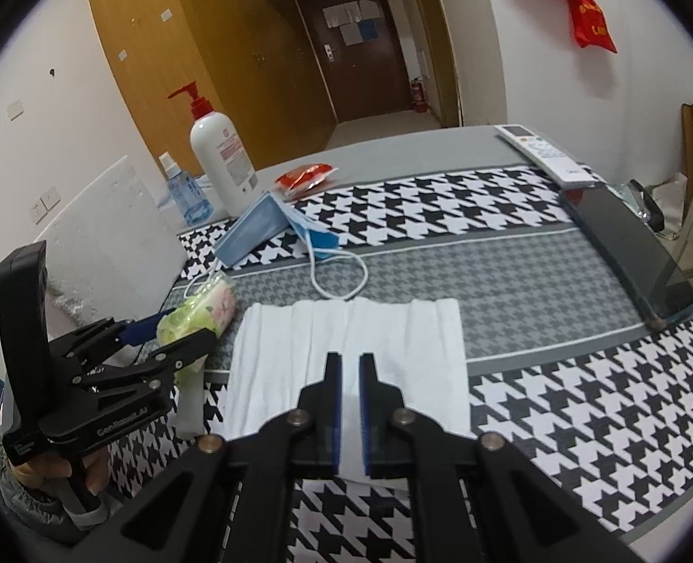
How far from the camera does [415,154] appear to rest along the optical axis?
1.158 ft

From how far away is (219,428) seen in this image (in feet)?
0.52

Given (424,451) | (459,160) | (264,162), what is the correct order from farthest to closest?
1. (264,162)
2. (459,160)
3. (424,451)

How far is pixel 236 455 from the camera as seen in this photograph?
0.07 metres

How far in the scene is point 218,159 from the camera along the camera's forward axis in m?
0.30

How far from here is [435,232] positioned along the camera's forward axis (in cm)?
23.1

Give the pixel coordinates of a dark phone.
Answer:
(630, 250)

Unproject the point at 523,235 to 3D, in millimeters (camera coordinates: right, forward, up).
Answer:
(145, 201, 38)

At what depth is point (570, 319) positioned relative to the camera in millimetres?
141

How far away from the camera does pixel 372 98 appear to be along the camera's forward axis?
3.08 meters

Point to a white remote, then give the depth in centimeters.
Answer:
[545, 156], 24.6 centimeters

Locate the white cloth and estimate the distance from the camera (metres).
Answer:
[349, 343], 0.176 metres

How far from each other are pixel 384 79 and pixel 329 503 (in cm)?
383.1

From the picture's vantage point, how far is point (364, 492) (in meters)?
0.11

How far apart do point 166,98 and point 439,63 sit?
7.029 feet

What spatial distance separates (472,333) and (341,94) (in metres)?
3.78

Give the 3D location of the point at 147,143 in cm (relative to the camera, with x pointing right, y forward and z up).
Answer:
(-114.9, 122.1, 80.3)

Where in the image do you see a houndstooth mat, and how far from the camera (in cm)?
(513,287), 17.1 cm

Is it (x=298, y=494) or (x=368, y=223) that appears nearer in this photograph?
(x=298, y=494)

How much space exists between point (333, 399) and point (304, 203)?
0.28m

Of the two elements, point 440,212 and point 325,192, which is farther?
point 325,192

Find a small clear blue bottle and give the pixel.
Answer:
[188,194]
